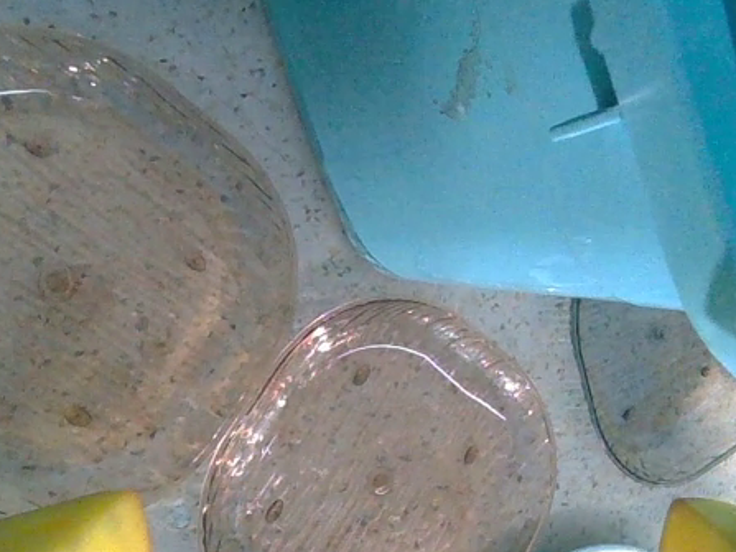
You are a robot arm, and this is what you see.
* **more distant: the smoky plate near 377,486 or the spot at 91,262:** The smoky plate near 377,486
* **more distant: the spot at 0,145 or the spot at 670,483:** The spot at 670,483
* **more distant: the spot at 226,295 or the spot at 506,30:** The spot at 226,295
